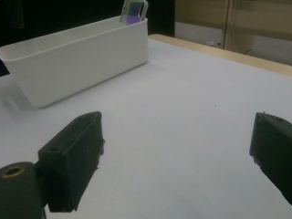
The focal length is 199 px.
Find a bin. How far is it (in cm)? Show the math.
Location: (78, 58)
Endpoints: (14, 80), (147, 30)
Span in pixels = sqrt((147 - 14)^2 + (80 - 30)^2) = 142 px
Real span: about 25.8 cm
Depth = focal length * real span / span in pixels = 199 * 25.8 / 142 = 36.2 cm
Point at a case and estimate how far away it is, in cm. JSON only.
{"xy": [133, 10], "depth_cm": 44.0}
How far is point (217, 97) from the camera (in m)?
0.337
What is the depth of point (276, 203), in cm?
18.9
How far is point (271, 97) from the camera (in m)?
0.325
